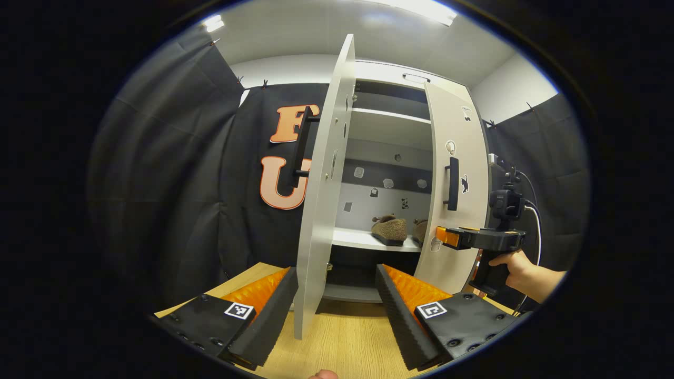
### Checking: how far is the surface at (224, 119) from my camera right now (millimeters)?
761 millimeters

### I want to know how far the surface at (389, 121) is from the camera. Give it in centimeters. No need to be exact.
49 centimeters

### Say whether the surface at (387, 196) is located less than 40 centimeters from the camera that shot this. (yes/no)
No

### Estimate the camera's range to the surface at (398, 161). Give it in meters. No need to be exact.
0.69 meters

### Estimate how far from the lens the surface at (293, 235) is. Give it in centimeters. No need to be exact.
91 centimeters

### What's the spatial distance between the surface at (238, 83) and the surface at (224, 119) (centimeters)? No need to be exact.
35 centimeters

